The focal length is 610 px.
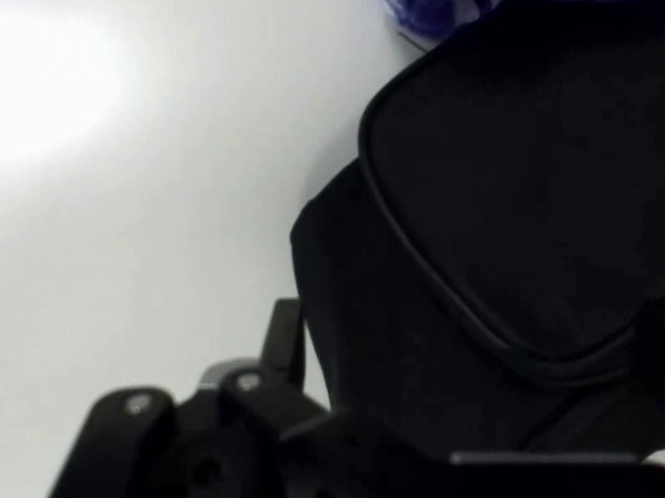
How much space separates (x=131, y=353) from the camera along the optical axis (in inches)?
8.83

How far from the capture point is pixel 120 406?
106mm

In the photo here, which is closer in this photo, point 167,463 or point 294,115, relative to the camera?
point 167,463

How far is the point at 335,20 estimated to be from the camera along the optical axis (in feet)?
0.684

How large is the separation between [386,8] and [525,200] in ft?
0.273

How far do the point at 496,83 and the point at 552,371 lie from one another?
3.66 inches

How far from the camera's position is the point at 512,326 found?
167 mm

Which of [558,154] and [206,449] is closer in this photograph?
[206,449]

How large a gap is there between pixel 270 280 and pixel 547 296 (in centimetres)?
10.0

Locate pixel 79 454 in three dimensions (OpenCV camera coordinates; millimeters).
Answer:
(-39, 32, 96)

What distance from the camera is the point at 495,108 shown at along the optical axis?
0.193 metres

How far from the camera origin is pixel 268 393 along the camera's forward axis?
0.368 feet

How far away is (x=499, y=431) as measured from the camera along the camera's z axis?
178mm

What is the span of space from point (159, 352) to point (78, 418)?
0.039m

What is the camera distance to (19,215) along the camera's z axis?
20.9 centimetres

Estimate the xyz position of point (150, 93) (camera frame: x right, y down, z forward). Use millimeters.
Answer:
(-60, -52, 206)

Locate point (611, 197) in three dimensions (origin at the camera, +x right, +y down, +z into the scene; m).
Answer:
(0.080, -0.015, 0.175)

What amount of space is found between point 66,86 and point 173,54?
3.6 cm

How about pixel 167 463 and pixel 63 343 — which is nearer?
pixel 167 463

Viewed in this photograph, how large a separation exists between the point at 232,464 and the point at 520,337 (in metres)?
0.087

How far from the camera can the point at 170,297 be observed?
22.2cm
